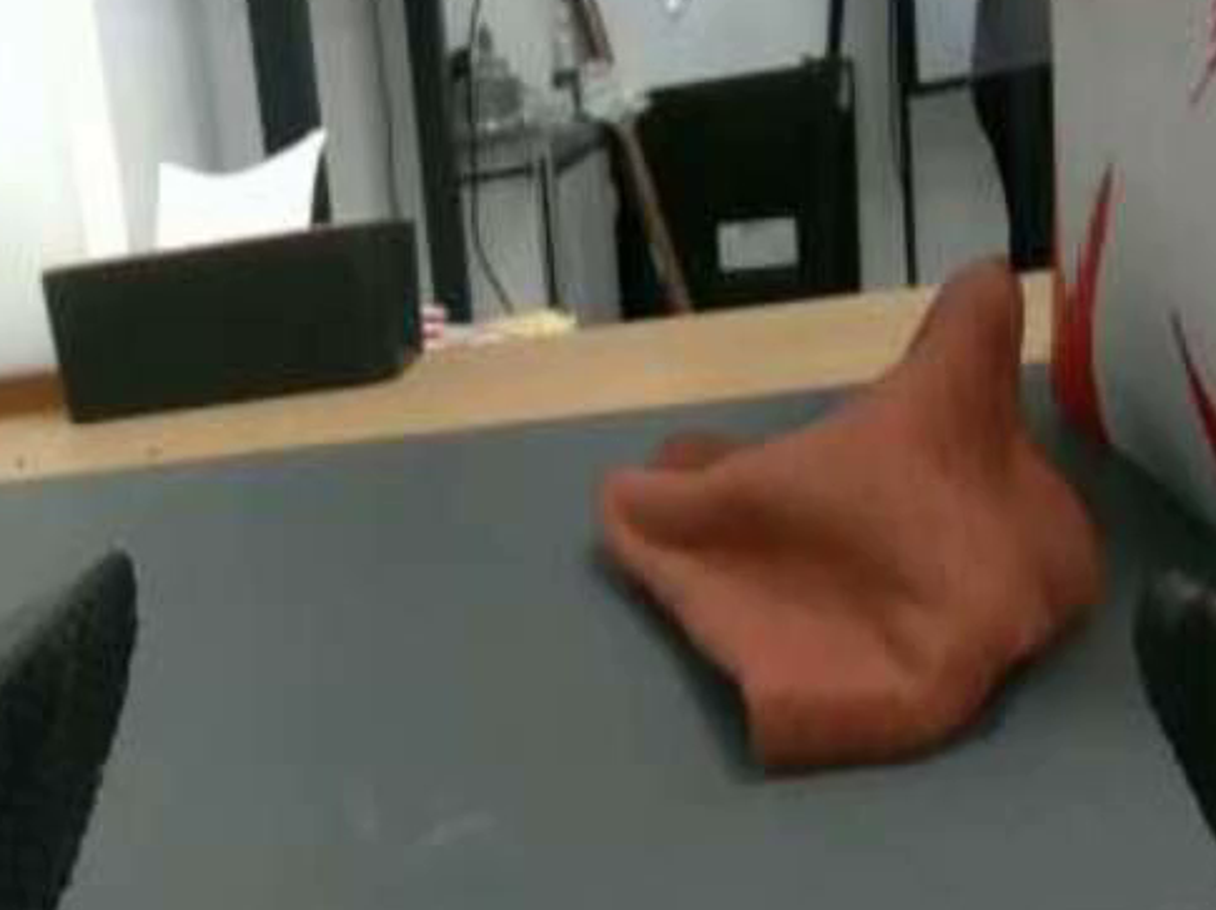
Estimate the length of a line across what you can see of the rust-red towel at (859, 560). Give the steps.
Physical span ≈ 10.1 cm
Edge pixels: (697, 655), (1046, 452)
Span in pixels = sqrt((1046 - 697)^2 + (655 - 452)^2) = 404 px
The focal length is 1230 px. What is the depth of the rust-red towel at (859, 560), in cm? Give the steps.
Distance = focal length * physical span / span in pixels = 1230 * 10.1 / 404 = 30.8 cm
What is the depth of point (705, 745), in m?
0.296
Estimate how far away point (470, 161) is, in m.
1.857
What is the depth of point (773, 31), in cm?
274.6
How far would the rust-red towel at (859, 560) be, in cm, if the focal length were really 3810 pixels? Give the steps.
Distance = focal length * physical span / span in pixels = 3810 * 10.1 / 404 = 95.2 cm
